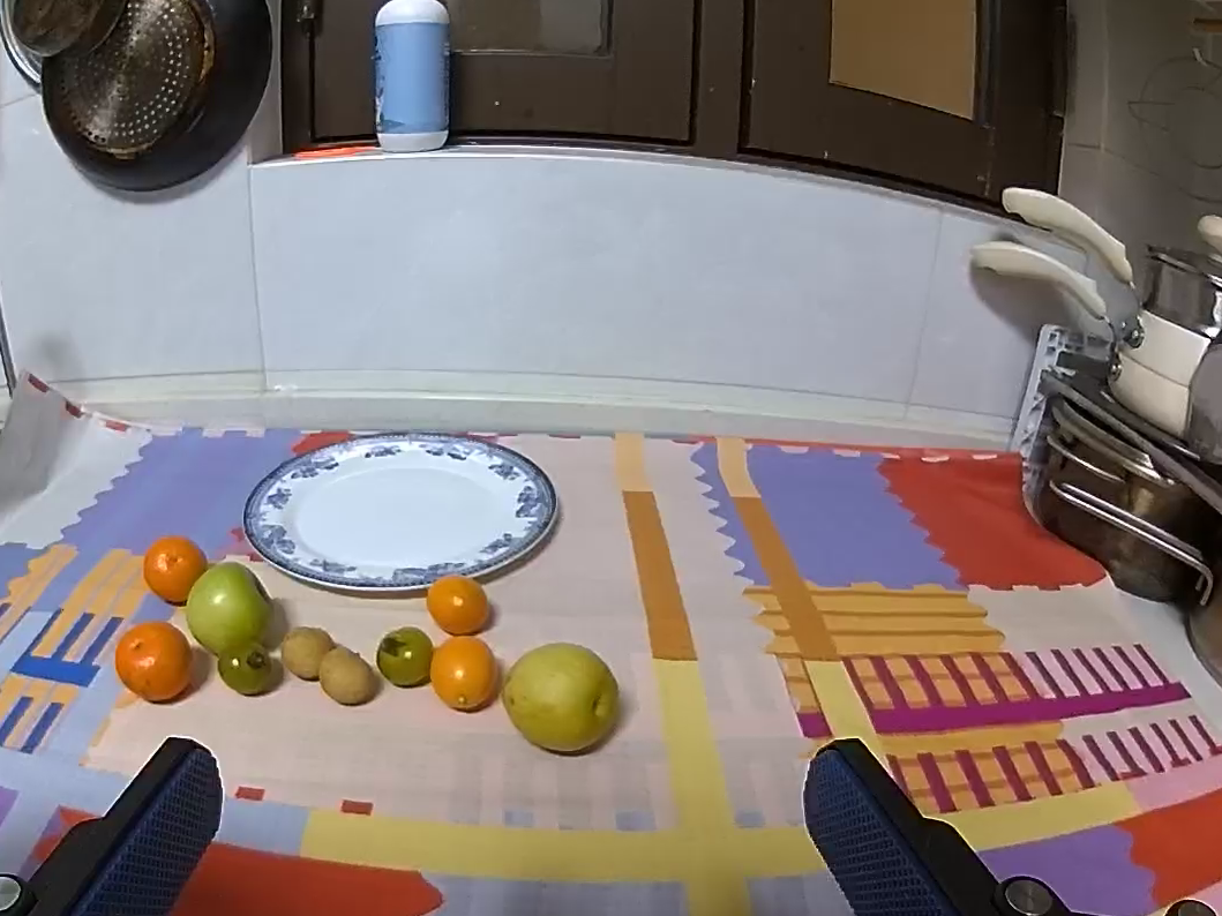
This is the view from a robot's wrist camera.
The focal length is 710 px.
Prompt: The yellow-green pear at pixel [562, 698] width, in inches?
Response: approx. 2 in

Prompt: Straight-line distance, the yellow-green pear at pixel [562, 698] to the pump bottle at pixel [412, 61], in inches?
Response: approx. 18 in

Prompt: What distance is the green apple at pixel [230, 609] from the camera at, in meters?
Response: approx. 0.34 m

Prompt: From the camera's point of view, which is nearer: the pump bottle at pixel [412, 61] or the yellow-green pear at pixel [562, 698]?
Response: the yellow-green pear

